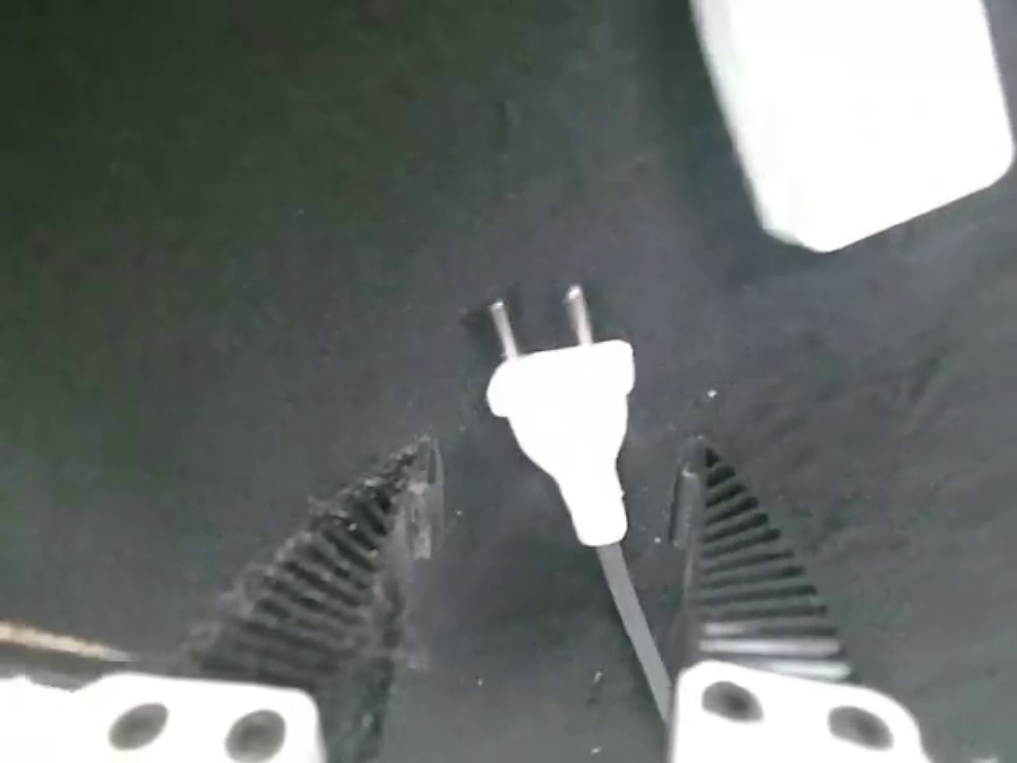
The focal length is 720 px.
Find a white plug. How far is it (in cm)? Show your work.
Location: (563, 398)
Endpoints: (492, 412), (627, 418)
Size in the image = √((627 - 492)² + (418 - 412)²) = 135 px
Real size ≈ 2.5 cm
Distance = focal length · real size / size in the image = 720 · 2.5 / 135 = 13.3 cm
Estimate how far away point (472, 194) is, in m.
0.118
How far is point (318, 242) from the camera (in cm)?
11.9
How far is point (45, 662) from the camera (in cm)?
14.6
